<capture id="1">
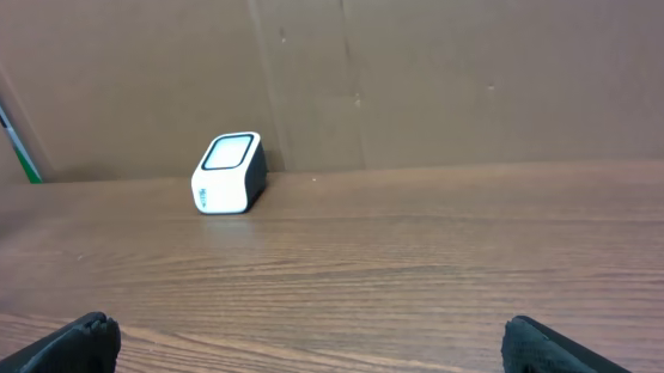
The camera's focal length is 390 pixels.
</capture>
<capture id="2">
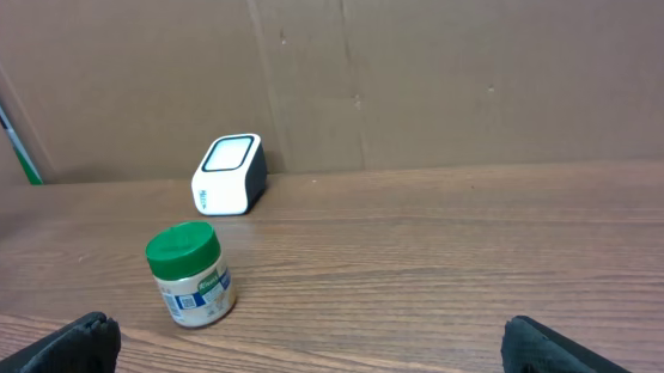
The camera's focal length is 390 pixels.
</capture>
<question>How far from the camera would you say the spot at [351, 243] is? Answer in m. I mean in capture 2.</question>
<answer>0.461 m</answer>
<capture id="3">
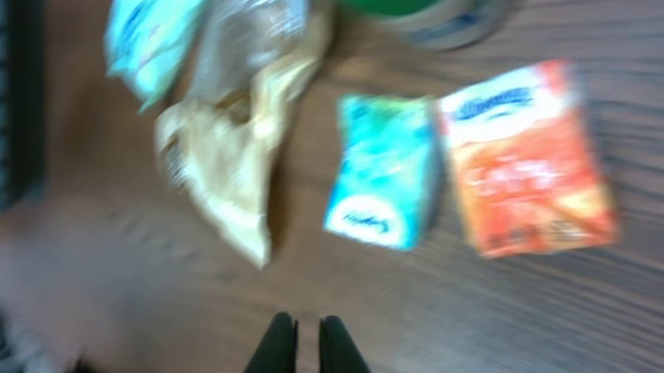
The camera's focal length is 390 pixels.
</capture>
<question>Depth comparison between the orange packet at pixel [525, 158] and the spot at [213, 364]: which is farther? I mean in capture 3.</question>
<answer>The spot at [213, 364]</answer>
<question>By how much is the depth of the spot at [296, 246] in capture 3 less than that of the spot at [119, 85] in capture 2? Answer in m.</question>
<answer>0.472 m</answer>
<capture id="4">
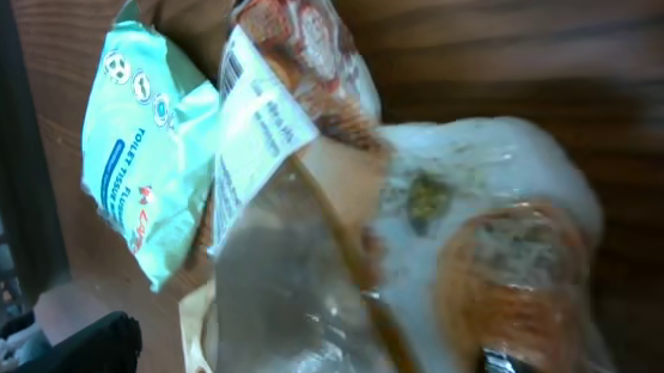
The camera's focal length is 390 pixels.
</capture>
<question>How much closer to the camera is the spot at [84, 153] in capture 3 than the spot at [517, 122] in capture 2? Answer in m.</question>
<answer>0.140 m</answer>
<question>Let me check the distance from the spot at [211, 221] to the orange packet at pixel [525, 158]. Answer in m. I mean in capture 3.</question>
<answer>0.233 m</answer>
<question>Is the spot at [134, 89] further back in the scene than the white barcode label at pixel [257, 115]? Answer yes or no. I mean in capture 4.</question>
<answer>Yes</answer>
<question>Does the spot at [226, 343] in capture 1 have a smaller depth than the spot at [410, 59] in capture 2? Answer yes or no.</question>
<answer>Yes</answer>
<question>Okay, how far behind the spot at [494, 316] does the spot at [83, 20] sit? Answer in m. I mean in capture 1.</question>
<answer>0.366 m</answer>
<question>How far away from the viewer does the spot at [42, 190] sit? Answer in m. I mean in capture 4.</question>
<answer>0.361 m</answer>
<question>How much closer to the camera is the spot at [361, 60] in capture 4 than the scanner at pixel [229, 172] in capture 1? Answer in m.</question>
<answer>0.451 m</answer>
